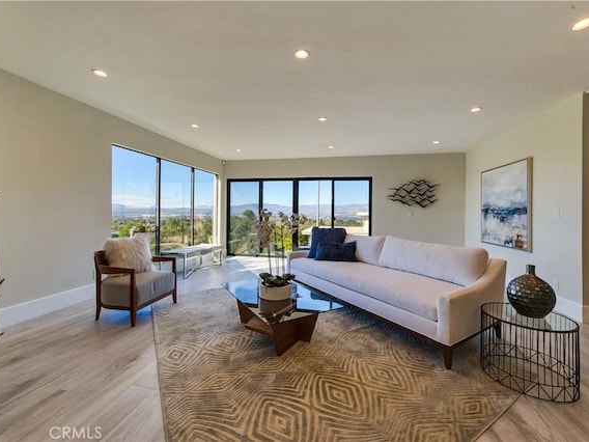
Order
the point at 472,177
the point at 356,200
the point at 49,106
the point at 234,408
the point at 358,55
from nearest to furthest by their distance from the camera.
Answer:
the point at 234,408 → the point at 358,55 → the point at 49,106 → the point at 472,177 → the point at 356,200

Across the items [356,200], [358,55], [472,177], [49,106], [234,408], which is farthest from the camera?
[356,200]

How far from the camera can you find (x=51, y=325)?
2896 millimetres

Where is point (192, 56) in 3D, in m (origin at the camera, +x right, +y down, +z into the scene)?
(-0.88, -1.43, 2.43)

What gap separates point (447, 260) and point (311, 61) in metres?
2.33

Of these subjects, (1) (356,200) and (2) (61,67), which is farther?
(1) (356,200)

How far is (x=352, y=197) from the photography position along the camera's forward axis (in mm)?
6705

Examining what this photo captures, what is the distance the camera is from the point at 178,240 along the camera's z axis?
5720 millimetres

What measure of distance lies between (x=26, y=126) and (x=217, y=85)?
6.96 ft

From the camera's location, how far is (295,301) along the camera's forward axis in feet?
9.01

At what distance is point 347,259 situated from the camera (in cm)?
398

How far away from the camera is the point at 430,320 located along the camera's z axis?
7.16ft

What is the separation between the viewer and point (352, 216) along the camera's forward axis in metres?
6.73

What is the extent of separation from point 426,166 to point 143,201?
580 centimetres

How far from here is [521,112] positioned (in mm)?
3608

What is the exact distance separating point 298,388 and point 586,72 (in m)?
3.81

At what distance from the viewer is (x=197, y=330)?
2.80m

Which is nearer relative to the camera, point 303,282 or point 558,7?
point 558,7

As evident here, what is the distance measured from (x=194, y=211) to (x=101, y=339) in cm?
392

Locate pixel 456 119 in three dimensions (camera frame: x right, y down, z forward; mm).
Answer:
(2350, -1461, 3932)

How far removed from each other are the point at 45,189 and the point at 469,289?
450cm

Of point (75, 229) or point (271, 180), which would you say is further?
point (271, 180)

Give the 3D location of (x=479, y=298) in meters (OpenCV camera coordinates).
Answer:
(1.53, 0.64, 2.24)
